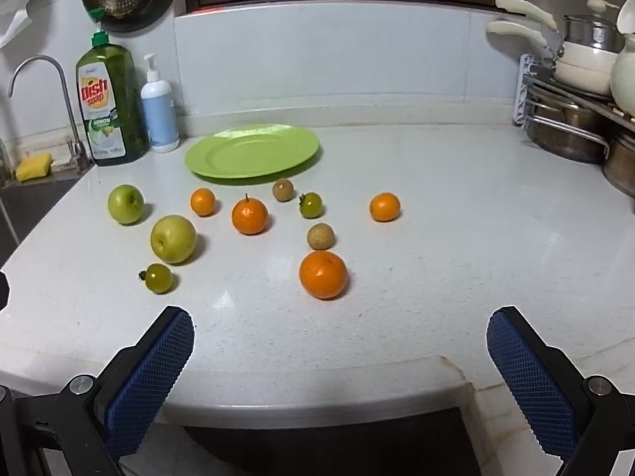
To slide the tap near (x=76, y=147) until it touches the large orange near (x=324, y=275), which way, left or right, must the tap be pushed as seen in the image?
right
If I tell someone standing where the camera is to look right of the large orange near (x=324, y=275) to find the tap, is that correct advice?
no
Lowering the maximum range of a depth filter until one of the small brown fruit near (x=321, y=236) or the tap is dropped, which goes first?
the tap
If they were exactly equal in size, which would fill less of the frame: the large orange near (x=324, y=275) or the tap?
the tap
